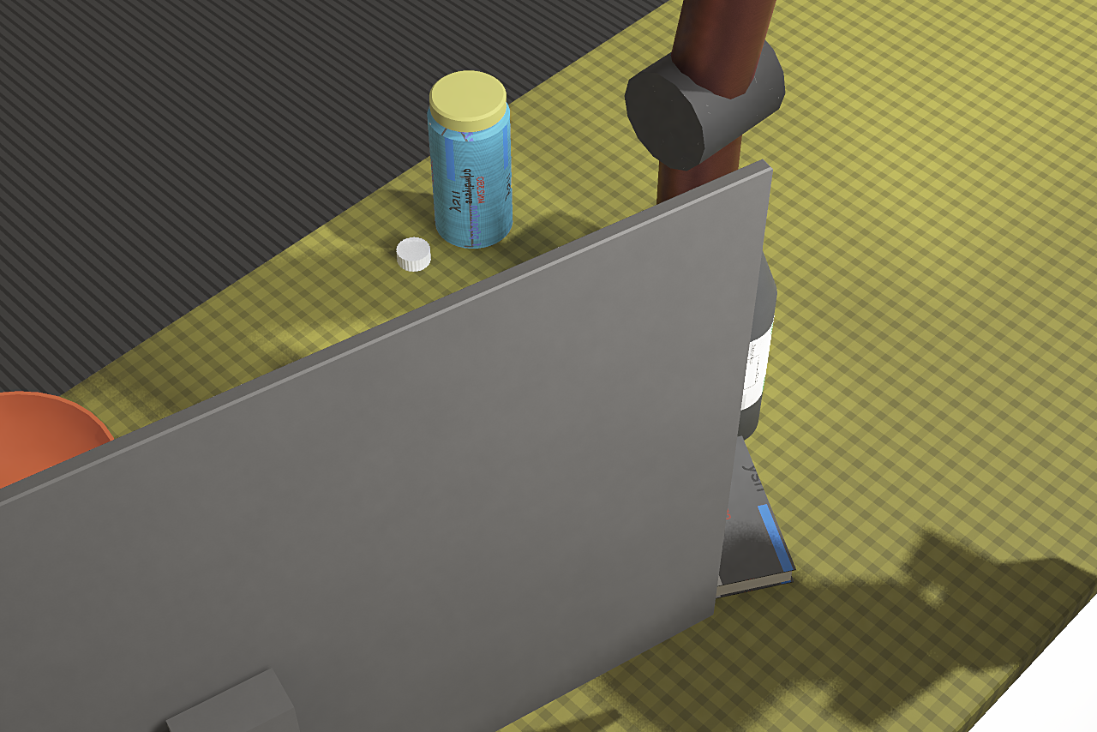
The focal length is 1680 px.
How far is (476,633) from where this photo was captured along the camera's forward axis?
0.898 m

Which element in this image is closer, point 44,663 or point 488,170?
point 44,663

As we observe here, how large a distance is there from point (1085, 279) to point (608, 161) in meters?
0.408

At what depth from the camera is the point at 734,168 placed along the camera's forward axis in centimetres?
125.2

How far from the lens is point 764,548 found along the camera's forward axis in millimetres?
1172

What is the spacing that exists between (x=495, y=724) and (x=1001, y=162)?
0.740m

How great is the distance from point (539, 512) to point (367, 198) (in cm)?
63.3

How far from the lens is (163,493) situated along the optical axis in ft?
2.237

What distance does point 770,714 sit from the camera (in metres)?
1.105

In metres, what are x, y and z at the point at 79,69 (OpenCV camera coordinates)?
(-0.833, -0.526, 2.979)

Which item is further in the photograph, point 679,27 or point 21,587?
point 679,27

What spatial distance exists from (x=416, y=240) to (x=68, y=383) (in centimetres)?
129.3

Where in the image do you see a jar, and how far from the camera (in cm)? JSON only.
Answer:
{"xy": [470, 159], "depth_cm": 130.2}

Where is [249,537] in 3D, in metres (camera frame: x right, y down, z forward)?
(-0.130, 0.075, 0.733)

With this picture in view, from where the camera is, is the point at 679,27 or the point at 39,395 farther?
the point at 39,395

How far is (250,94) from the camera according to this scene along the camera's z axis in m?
2.934

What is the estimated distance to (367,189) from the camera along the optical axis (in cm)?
277.9

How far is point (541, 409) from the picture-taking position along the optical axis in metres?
0.787
